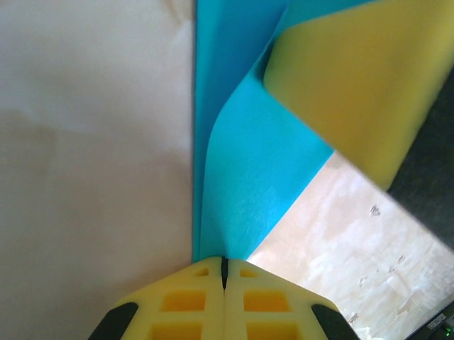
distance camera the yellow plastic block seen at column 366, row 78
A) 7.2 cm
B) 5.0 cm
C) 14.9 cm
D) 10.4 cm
B
